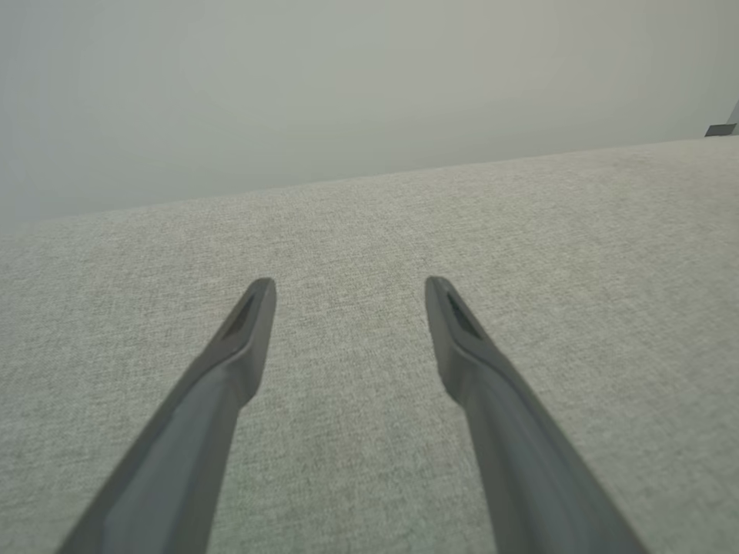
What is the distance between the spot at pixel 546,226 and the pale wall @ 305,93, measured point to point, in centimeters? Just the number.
35.1

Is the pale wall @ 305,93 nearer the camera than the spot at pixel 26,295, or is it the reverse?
spot at pixel 26,295

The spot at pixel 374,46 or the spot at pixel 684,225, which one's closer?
spot at pixel 684,225

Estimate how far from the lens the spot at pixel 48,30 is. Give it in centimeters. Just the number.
34.2

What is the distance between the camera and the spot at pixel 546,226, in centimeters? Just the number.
22.8

